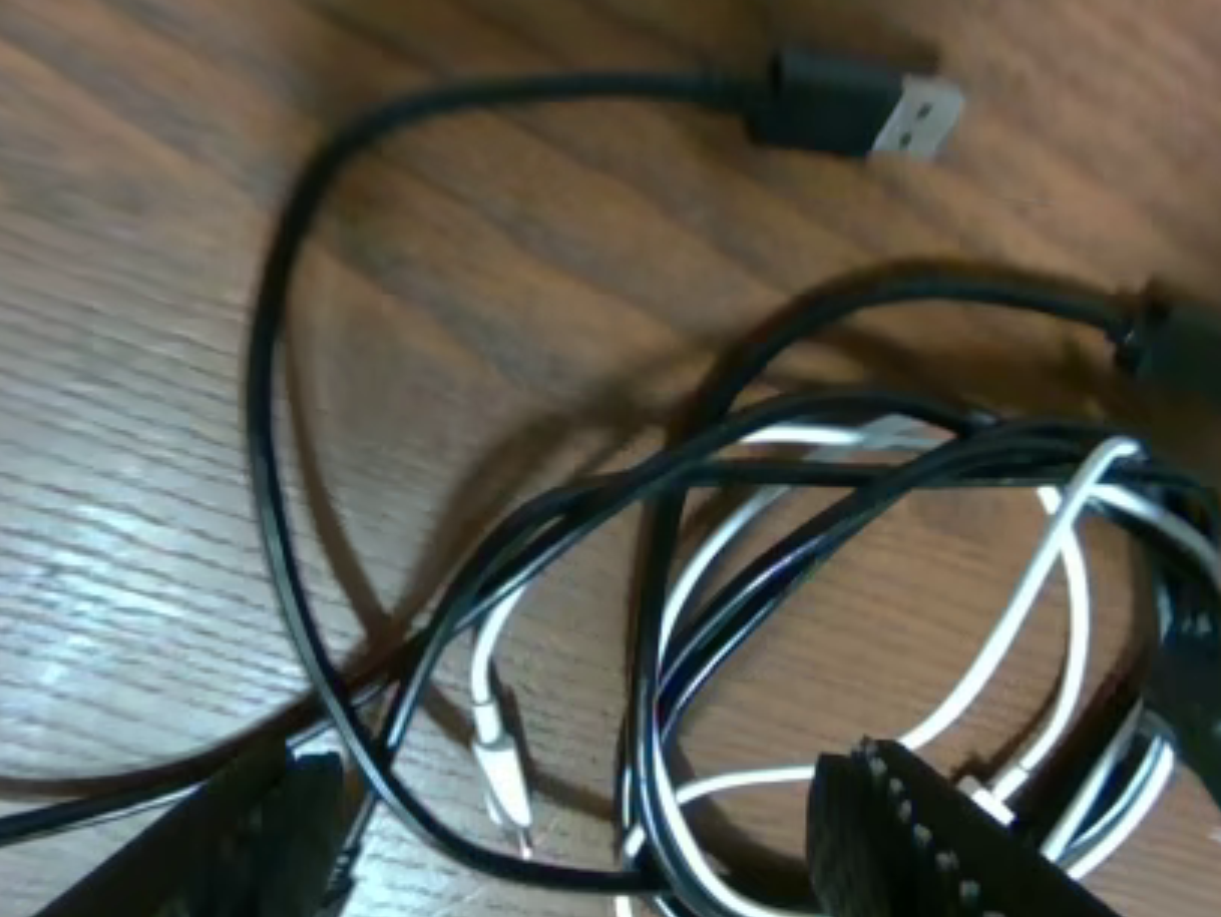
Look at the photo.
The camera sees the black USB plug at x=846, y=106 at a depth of 16.1 cm.
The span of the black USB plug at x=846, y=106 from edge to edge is 1.5 cm.
